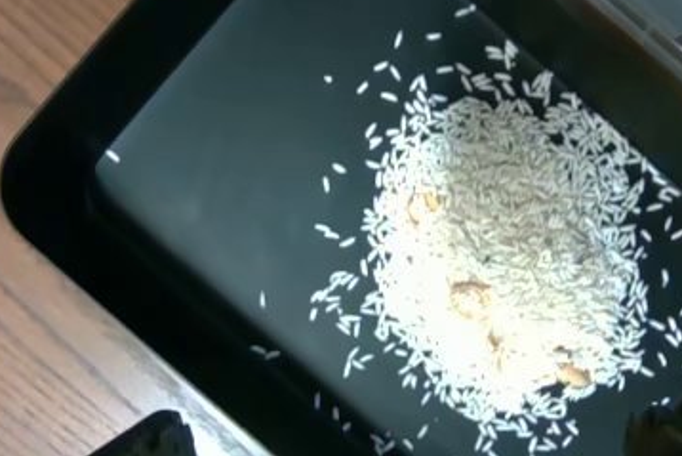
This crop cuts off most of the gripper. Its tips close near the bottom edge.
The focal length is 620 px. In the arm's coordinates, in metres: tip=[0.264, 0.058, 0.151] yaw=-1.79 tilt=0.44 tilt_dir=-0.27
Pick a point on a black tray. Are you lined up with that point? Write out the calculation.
Black tray: pixel (101, 212)
Where the gripper would land: (392, 300)
Offset right in the picture ≈ -0.120 m
Offset up in the picture ≈ 0.034 m
Picture right, in the arm's axes = (cos(yaw), sin(yaw)) = (cos(-1.79), sin(-1.79)) = (-0.217, -0.976)
Picture up, in the arm's axes = (-sin(yaw), cos(yaw)) = (0.976, -0.217)
Move = offset right × picture right + offset up × picture up = -0.120 × (-0.217, -0.976) + 0.034 × (0.976, -0.217) = (0.059, 0.110) m
New position = tip + move = (0.264, 0.058) + (0.059, 0.110) = (0.323, 0.168) m
Length of the move = √(0.059² + 0.110²) = 0.125 m
Lined up (within 0.02 m)? 0.125 ≥ 0.02, so no
